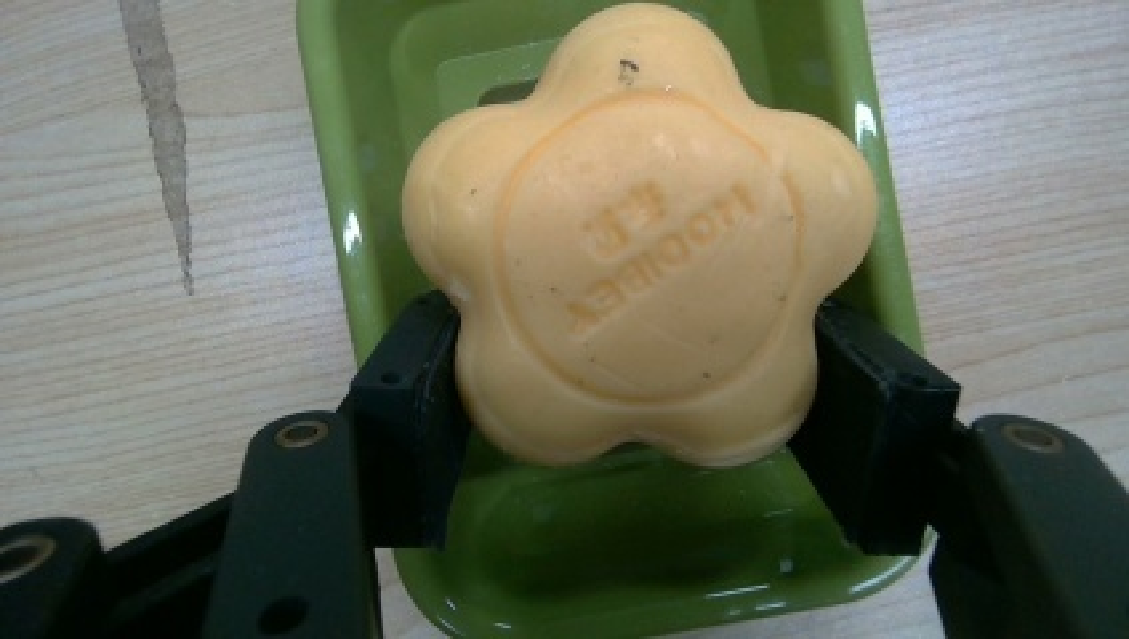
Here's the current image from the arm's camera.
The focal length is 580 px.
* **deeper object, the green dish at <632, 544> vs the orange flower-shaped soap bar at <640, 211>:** The green dish.
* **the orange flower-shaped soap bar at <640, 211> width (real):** 5.4 centimeters.
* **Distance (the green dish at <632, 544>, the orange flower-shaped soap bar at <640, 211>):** 7.9 centimeters.
